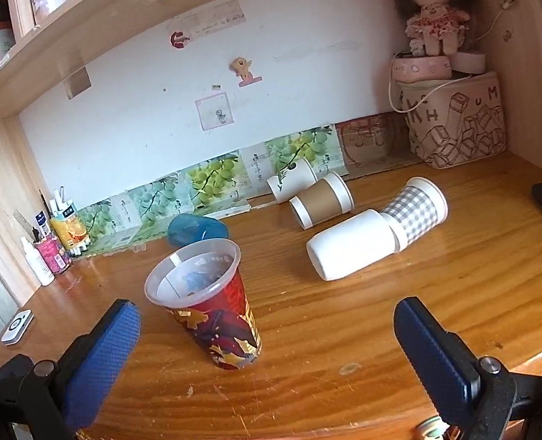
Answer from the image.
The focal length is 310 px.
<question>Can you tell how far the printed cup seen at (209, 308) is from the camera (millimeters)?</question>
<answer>230 millimeters</answer>
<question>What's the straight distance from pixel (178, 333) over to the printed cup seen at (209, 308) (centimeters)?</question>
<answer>15.3 centimeters</answer>
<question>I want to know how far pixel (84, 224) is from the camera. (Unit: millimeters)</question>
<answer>755 millimeters</answer>
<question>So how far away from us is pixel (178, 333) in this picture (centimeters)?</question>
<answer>34.8 centimeters</answer>
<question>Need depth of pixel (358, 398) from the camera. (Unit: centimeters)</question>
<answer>21.1 centimeters</answer>
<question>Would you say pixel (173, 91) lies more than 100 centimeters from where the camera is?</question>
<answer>no</answer>
